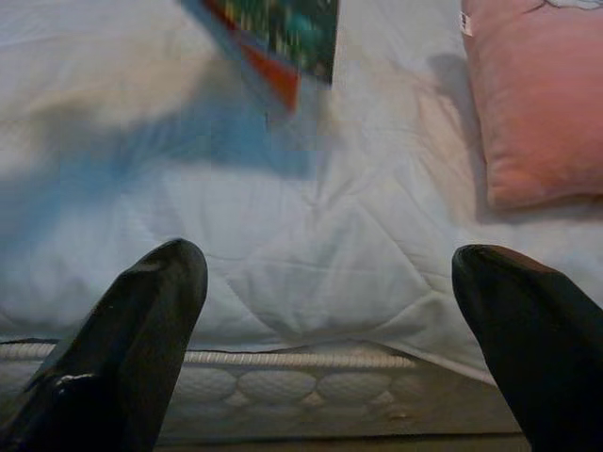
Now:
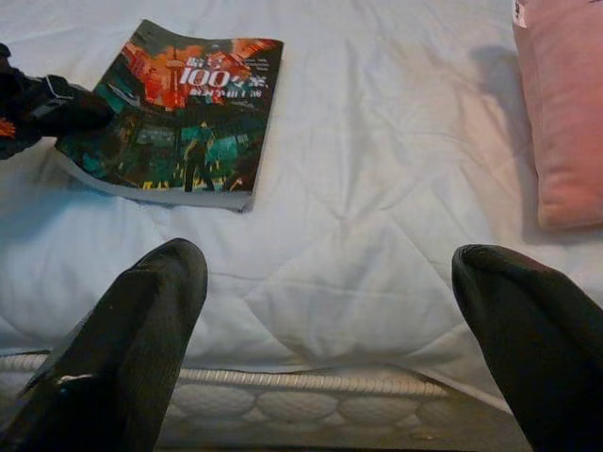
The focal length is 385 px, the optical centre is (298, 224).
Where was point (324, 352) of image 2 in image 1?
[300, 327]
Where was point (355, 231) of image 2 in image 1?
[326, 215]
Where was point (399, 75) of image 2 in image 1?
[364, 80]
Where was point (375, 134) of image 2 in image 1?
[342, 130]
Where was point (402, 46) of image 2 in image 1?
[366, 55]
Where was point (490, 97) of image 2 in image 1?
[445, 98]
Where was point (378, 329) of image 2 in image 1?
[349, 303]
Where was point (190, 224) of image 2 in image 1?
[173, 212]
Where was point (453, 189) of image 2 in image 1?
[413, 177]
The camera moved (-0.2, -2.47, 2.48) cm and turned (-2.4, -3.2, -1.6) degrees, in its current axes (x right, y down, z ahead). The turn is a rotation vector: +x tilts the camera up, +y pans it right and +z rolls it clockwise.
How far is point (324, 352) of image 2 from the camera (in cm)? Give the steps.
Same point in image 1: (300, 327)
Lens distortion: small
With the camera's turn undone = (300, 327) rotated by (2.4, 3.2, 1.6) degrees = (319, 310)
Shift in y = 310 − 352 = -42 px
Pixels from centre = 310 − 224 = 86 px
Depth = (focal length × move down − pixels from centre × move ahead) ÷ shift = (385 × (-2.47) − 86 × 2.48) ÷ (-42) = (-950.95 − 213.28) ÷ (-42) = -1164.23 ÷ (-42) = 27.7 cm
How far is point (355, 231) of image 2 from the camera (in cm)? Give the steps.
Same point in image 1: (326, 215)
Lens distortion: small
With the camera's turn undone = (326, 215) rotated by (2.4, 3.2, 1.6) degrees = (348, 200)
Shift in y = 200 − 231 = -31 px
Pixels from centre = 200 − 224 = -24 px
Depth = (focal length × move down − pixels from centre × move ahead) ÷ shift = (385 × (-2.47) − (-24) × 2.48) ÷ (-31) = (-950.95 − (-59.52)) ÷ (-31) = -891.43 ÷ (-31) = 28.8 cm
